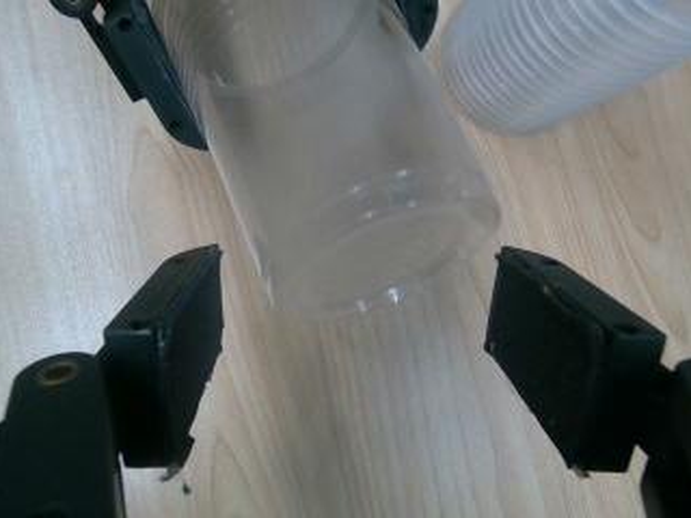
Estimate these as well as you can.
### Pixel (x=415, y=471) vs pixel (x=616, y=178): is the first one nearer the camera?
yes

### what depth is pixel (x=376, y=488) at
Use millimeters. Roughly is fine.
198 mm

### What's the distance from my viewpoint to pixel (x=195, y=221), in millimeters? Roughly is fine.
188 mm

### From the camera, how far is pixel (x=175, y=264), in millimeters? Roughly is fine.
89 mm

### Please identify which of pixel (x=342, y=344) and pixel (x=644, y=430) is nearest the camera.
pixel (x=644, y=430)

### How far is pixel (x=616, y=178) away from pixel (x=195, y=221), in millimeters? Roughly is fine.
200 mm

